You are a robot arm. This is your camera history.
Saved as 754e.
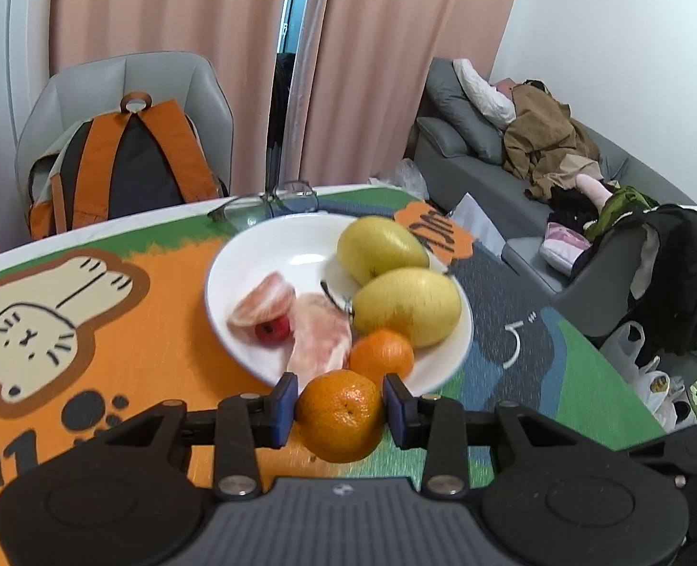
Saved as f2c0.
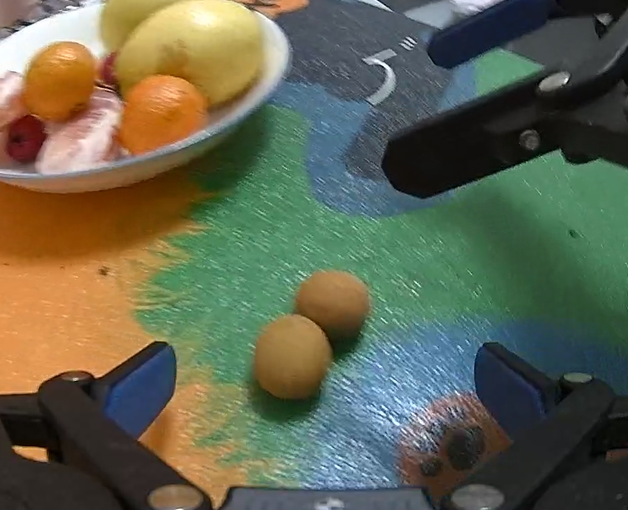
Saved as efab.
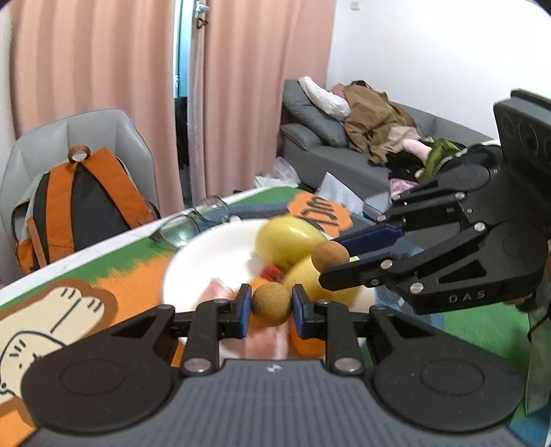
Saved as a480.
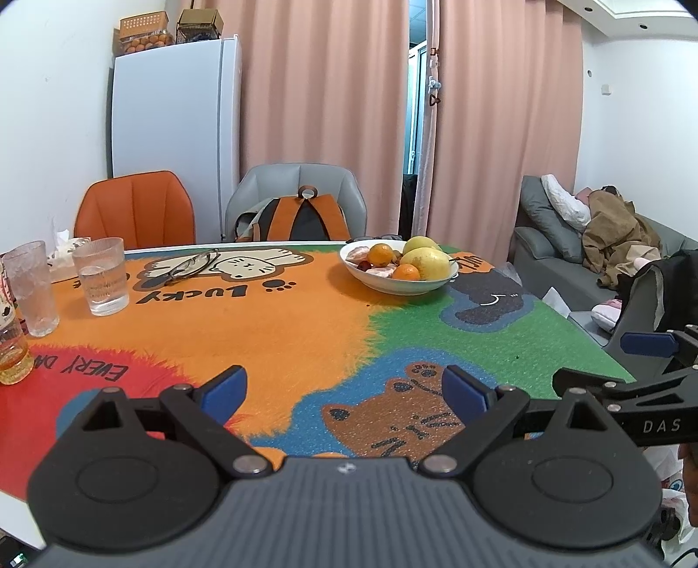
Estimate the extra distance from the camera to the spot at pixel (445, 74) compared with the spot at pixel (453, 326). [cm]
108.7

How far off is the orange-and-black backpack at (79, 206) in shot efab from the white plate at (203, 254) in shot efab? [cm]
39.8

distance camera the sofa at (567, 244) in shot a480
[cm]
176.8

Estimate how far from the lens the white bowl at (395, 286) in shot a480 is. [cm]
47.3

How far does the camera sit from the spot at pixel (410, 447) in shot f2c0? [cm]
16.3

